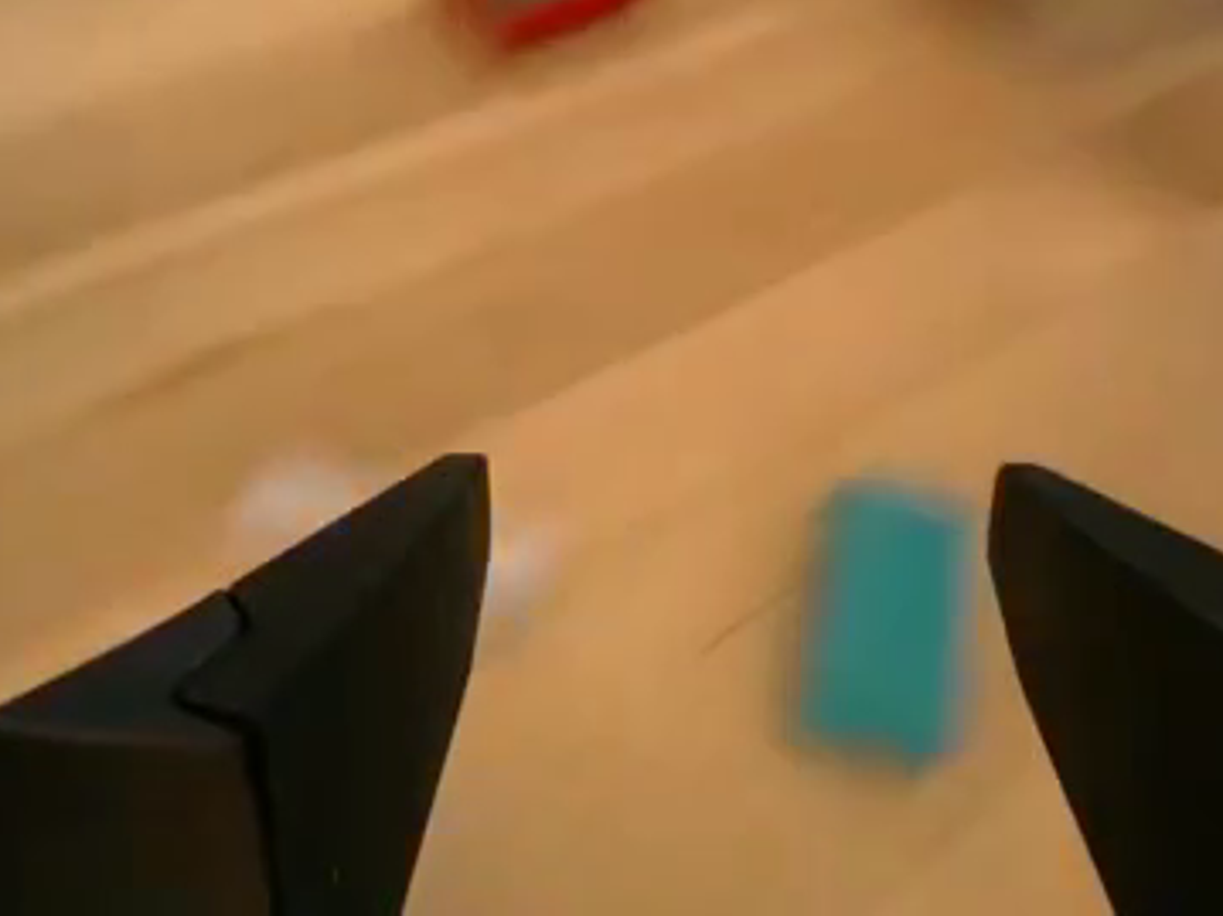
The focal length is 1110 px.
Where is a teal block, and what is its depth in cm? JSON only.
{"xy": [890, 618], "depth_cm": 26.3}
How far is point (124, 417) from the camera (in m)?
0.268
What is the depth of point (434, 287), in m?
0.303
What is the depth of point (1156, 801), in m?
0.077
